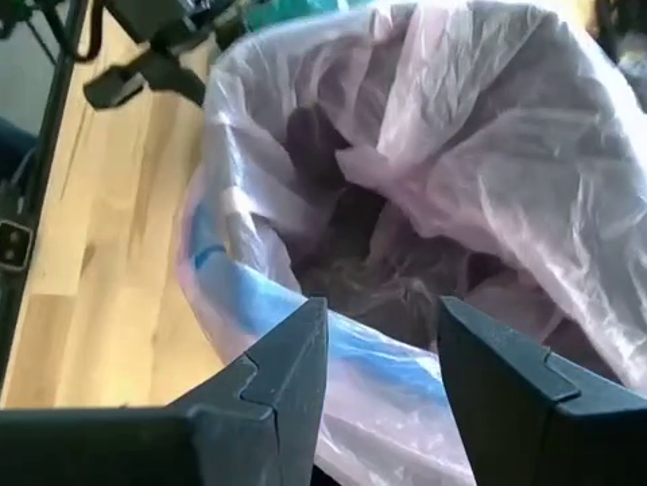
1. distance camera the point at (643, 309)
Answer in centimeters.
The depth is 17.2 cm.
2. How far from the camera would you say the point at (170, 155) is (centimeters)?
I'd say 49.6 cm.
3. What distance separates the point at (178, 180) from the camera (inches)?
19.3 in.
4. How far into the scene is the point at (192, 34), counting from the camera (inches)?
Estimated at 13.1 in.
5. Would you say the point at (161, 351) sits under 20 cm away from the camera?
no
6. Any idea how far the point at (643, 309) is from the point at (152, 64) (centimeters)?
Approximately 35.4 cm.
